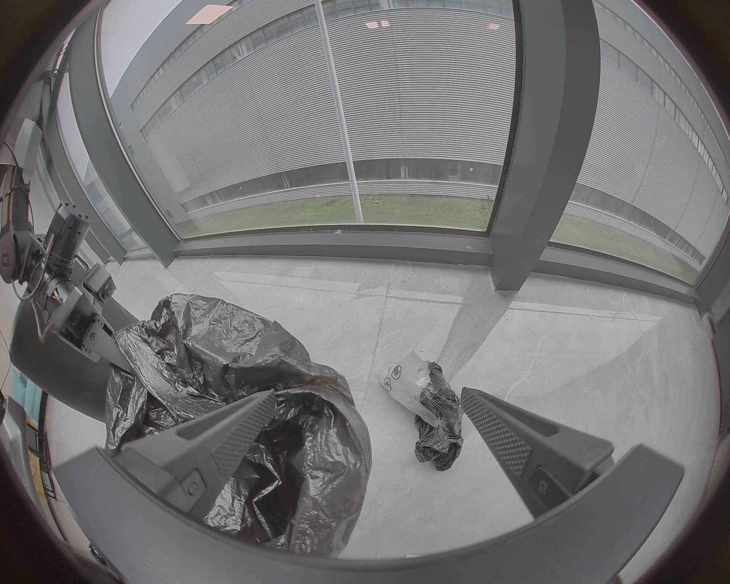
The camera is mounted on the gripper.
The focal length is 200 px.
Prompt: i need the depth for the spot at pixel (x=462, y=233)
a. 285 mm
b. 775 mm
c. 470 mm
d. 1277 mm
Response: c. 470 mm

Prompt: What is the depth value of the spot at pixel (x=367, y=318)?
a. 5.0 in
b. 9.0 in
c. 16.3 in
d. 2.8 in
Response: c. 16.3 in

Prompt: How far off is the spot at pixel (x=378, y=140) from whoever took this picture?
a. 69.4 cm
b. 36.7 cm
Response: b. 36.7 cm

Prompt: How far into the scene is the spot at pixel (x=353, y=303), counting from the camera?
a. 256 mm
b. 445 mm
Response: b. 445 mm

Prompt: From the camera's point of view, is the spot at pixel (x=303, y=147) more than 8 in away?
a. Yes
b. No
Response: a. Yes

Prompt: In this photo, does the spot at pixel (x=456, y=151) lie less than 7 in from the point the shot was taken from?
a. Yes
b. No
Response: b. No

